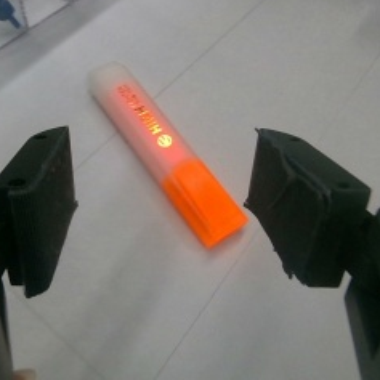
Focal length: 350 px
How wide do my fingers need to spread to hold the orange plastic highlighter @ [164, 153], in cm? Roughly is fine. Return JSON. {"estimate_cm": 2}
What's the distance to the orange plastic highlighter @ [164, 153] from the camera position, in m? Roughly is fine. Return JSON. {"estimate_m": 0.18}
